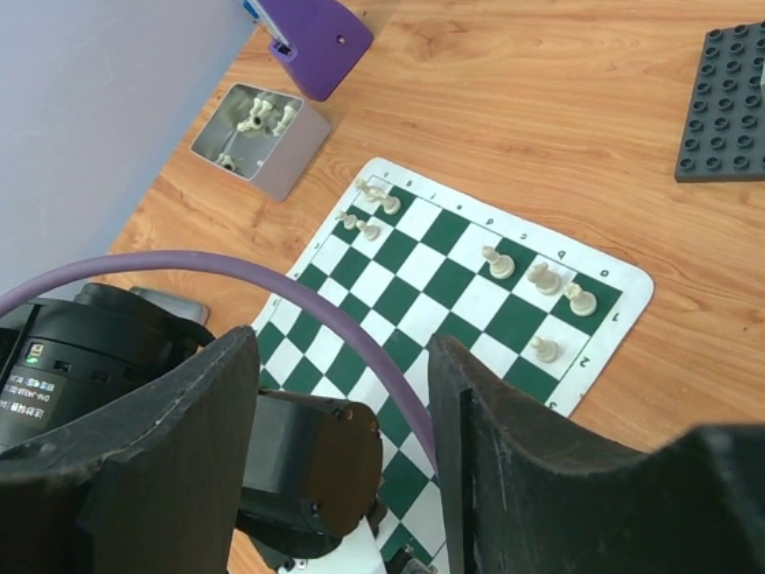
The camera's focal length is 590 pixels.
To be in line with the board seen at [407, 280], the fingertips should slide 0.043 metres to the right.
